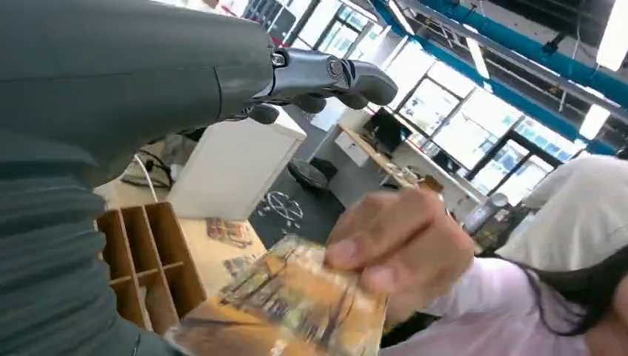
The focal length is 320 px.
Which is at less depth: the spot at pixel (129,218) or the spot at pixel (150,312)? The spot at pixel (150,312).
